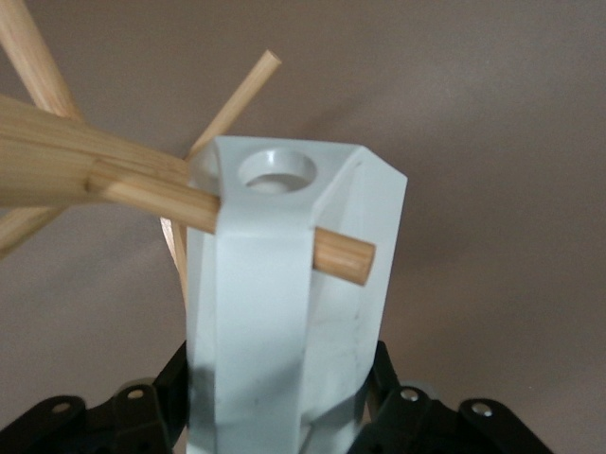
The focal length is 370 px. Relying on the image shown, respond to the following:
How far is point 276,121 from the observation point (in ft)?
1.149

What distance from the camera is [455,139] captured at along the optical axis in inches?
14.26

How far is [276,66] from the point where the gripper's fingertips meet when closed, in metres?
0.145

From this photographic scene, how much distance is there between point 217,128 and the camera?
7.71 inches

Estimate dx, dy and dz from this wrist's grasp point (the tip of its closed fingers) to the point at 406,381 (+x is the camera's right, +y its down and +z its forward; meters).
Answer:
(0.115, 0.094, 0.214)

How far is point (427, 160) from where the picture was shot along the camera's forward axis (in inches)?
14.26

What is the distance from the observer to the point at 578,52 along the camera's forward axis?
363 millimetres

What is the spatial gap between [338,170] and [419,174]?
10.44 inches

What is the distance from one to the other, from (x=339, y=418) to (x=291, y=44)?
12.63 inches

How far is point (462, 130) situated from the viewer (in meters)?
0.362

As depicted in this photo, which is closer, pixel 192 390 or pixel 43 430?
pixel 43 430

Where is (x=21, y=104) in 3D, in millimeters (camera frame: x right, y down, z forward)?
(-59, -26, 75)

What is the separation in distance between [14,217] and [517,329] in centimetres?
42.7

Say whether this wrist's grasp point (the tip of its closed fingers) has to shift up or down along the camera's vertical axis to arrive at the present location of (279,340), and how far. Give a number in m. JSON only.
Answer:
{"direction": "up", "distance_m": 0.030}

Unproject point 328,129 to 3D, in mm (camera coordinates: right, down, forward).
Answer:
(21, -98, 354)

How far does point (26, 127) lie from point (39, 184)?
1.3 centimetres

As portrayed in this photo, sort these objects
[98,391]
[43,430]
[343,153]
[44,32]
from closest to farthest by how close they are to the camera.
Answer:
1. [43,430]
2. [343,153]
3. [44,32]
4. [98,391]

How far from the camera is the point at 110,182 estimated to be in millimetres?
92

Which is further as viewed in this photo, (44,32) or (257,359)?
(44,32)

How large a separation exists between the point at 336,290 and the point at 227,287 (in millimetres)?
45

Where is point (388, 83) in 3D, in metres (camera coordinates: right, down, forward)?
(0.080, -0.143, 0.354)

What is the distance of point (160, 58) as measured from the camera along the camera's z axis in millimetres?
338

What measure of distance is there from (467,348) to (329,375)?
0.294m

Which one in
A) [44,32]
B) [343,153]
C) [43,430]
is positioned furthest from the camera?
[44,32]

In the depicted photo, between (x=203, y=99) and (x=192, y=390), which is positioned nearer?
(x=192, y=390)

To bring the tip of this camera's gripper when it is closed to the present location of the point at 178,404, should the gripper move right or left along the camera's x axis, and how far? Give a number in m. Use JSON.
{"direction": "left", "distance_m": 0.034}

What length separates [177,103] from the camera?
0.343 meters
